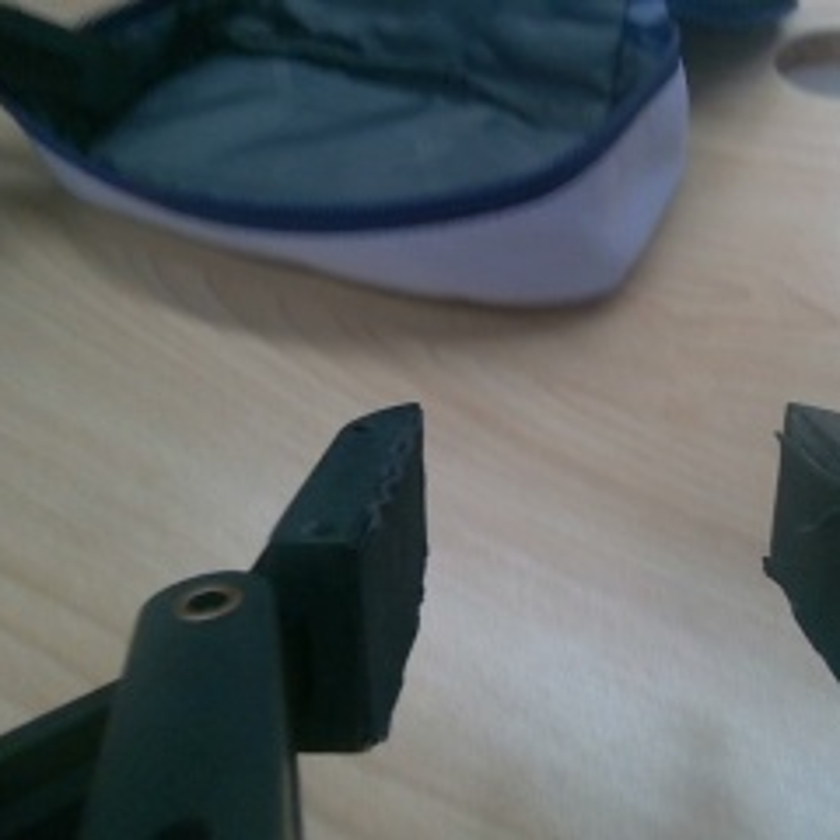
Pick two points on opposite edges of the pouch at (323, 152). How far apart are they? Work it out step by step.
True span: about 20.3 cm
Endpoints: (40, 152), (684, 152)
Span in pixels = 684 - 40 = 644 px
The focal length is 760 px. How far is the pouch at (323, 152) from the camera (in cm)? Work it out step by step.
Depth = focal length * true span / span in pixels = 760 * 20.3 / 644 = 24.0 cm
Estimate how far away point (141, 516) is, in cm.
18.9
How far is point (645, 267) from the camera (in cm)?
22.7
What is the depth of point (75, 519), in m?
0.19
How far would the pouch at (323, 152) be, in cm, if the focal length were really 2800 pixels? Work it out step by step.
Depth = focal length * true span / span in pixels = 2800 * 20.3 / 644 = 88.3 cm
